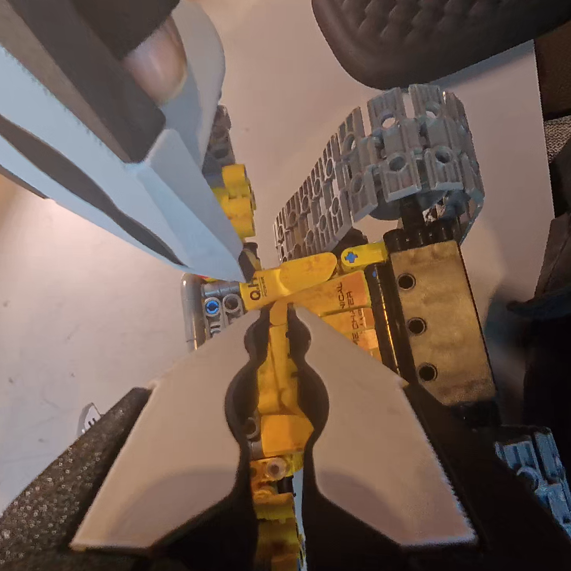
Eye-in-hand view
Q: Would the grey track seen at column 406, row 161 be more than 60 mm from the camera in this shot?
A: yes
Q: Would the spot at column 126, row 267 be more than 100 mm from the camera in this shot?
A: yes
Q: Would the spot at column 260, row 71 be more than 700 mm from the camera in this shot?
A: no
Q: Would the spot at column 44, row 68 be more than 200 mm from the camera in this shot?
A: no
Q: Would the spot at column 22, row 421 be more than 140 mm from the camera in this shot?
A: yes
